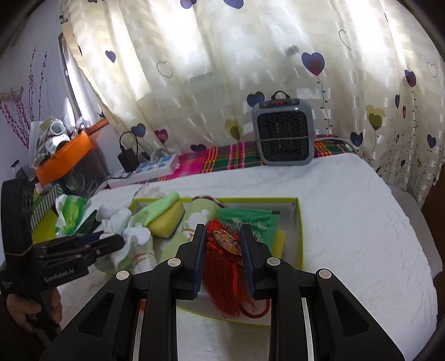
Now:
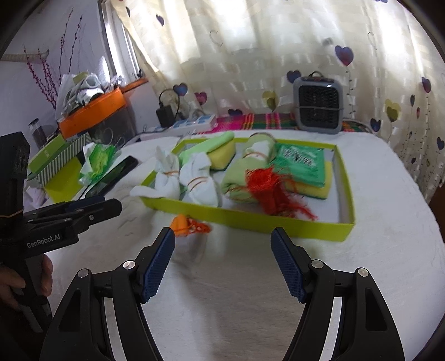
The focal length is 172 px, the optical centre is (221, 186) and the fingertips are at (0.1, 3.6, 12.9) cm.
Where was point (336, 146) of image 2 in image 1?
[297, 199]
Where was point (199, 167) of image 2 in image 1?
[138, 243]
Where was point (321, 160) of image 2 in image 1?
[272, 230]
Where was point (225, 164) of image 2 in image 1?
[171, 231]
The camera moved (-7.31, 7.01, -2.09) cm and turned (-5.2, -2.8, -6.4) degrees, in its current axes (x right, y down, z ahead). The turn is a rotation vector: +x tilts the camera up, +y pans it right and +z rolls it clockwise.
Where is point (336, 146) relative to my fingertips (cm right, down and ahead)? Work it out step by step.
Match in image 1: (297, 199)
Lens distortion: too large to triangulate
Depth ~ 21.1 cm
Right of the camera ~ 17.4 cm
Down from the camera ~ -6.0 cm
Offset = (right, down, depth) - fingertips = (17.4, -6.0, 21.1) - (0.1, 3.6, 12.9) = (17.3, -9.6, 8.2) cm
Between the fingers? no
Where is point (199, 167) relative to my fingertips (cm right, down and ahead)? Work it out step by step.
Match in image 1: (138, 243)
Lens distortion: too large to triangulate
Depth ~ 22.5 cm
Right of the camera = (x - centre x) * depth / focal length = (199 - 221) * 22.5 / 172 = -2.9 cm
Down from the camera = (y - centre y) * depth / focal length = (167 - 186) * 22.5 / 172 = -2.5 cm
Offset = (right, down, depth) - fingertips = (-2.9, -2.5, 22.5) - (0.1, 3.6, 12.9) = (-3.0, -6.1, 9.6) cm
Between the fingers? no
